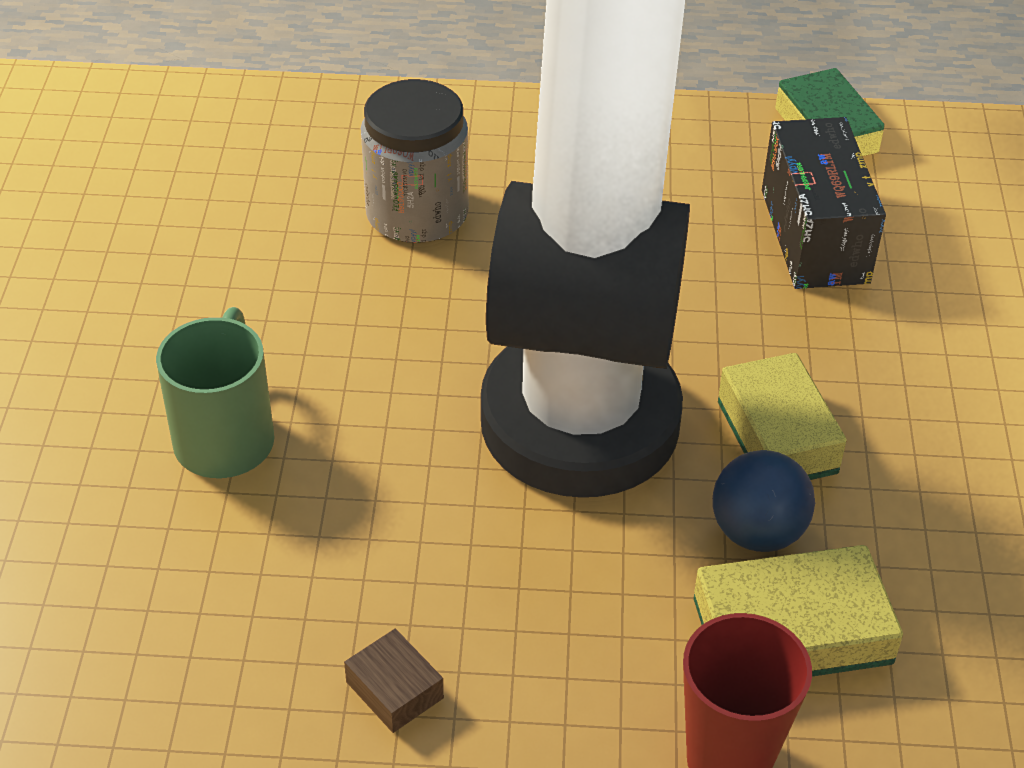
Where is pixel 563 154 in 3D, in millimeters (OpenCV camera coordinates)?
(31, -138, 1033)

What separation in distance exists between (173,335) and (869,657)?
500 millimetres

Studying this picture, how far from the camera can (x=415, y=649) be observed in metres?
1.05

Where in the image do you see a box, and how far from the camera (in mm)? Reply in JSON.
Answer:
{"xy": [822, 203], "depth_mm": 1277}

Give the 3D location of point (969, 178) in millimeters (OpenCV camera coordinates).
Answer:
(376, -169, 1412)

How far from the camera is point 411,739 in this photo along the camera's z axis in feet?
3.40

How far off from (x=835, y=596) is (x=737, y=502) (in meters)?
0.09

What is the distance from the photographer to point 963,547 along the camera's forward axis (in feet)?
3.75

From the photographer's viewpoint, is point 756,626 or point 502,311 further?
point 502,311

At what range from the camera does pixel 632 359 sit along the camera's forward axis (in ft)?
3.58

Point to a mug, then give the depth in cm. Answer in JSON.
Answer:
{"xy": [218, 416], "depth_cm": 113.3}

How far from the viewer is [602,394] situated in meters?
1.14

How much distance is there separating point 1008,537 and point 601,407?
0.29 metres

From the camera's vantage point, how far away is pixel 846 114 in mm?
1420

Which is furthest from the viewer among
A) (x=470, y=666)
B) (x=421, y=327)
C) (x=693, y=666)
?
(x=421, y=327)

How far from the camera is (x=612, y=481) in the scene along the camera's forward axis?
3.796ft

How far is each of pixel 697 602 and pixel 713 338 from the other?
0.25m

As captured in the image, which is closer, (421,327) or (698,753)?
(698,753)

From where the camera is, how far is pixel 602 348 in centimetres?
108.6
